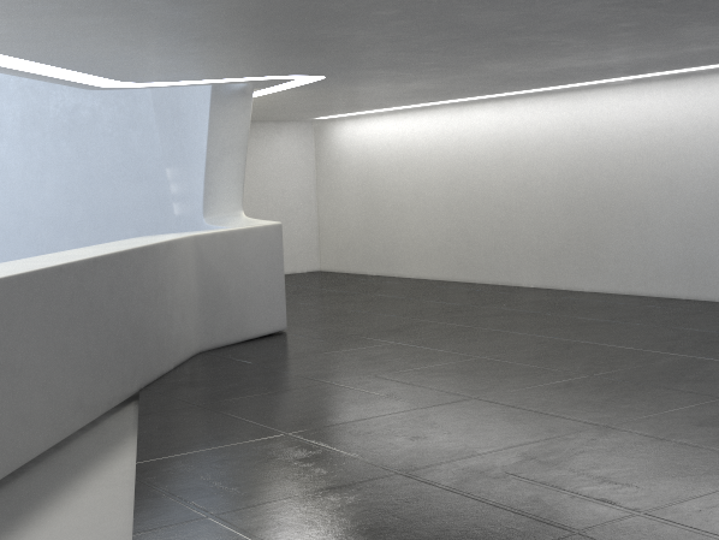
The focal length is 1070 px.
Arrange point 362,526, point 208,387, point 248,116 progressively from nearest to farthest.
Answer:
point 362,526 < point 208,387 < point 248,116

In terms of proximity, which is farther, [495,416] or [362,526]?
[495,416]

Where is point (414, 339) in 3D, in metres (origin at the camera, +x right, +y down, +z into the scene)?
(0.77, 0.99, 15.57)

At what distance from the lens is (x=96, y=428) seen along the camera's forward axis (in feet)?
36.1

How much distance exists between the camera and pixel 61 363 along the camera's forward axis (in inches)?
401

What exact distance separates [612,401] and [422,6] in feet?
14.5

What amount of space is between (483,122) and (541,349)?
9.03 m

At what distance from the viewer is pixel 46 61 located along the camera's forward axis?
1091 cm

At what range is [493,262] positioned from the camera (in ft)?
74.1

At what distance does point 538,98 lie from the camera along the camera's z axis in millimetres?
21198

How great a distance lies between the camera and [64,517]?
26.5 feet

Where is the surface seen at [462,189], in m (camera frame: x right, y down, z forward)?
(2.19, -1.74, 23.13)

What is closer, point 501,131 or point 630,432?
point 630,432

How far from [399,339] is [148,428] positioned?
5800 millimetres

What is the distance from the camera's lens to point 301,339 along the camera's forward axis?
15943 mm

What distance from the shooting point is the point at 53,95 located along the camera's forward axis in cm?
2156

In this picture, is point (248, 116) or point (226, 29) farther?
point (248, 116)

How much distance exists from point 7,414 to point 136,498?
161 centimetres

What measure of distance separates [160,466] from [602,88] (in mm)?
13433

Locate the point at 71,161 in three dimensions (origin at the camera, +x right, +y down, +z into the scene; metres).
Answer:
(-5.94, -2.22, 21.51)

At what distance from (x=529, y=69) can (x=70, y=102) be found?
10.00m

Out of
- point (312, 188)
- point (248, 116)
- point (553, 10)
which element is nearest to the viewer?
point (553, 10)

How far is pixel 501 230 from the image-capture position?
22.3m
